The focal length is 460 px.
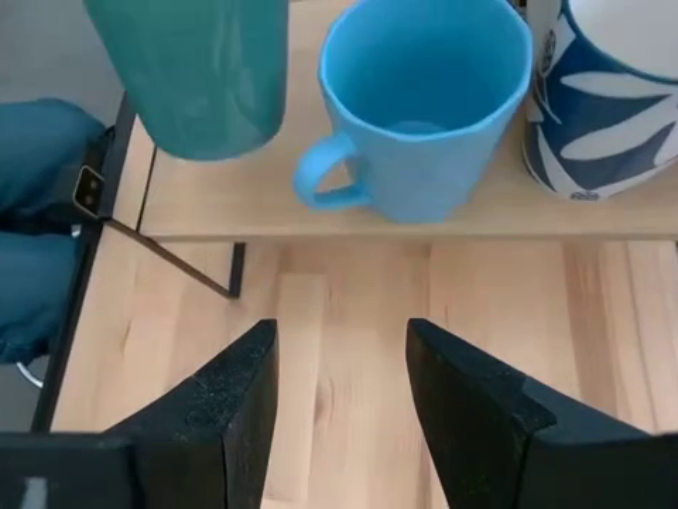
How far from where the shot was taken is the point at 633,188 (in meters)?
0.278

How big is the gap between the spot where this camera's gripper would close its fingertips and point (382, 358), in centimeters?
29.4

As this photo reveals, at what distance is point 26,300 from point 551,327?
61.0cm

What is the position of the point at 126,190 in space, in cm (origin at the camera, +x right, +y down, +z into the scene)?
(-13.9, -4.2, 29.2)

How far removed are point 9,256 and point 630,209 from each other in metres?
0.687

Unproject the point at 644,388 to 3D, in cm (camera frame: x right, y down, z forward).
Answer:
(23.3, 10.2, 36.6)

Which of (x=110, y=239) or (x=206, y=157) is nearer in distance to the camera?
(x=206, y=157)

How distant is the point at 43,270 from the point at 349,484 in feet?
1.587

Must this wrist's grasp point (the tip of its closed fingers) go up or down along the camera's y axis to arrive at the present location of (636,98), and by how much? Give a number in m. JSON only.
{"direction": "up", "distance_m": 0.078}

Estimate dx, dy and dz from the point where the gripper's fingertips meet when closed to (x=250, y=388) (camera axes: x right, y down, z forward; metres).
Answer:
(-0.016, 0.002, -0.038)

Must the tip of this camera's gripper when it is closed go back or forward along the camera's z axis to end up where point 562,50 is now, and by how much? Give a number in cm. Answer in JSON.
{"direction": "forward", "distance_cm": 8.7}

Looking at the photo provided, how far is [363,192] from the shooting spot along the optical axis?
0.816 feet

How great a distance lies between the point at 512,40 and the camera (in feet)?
0.687

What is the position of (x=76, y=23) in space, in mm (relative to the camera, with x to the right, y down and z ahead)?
(-1057, -933, 1773)

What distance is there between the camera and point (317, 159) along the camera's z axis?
0.685 ft

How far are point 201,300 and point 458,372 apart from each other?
37.6 centimetres

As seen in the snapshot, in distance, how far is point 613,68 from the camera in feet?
0.580

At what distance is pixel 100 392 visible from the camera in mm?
401

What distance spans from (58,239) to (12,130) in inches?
7.44

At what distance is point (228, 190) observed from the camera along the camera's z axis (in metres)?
0.300

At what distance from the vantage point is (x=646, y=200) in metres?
0.275

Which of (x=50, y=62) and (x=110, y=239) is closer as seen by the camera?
(x=110, y=239)

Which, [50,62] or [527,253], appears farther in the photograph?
[50,62]

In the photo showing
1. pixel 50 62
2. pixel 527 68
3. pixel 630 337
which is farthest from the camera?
pixel 50 62

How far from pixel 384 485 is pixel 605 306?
0.753 ft

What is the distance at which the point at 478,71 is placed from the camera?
24.0 centimetres

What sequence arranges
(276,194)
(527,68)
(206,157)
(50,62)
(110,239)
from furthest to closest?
(50,62), (110,239), (276,194), (206,157), (527,68)
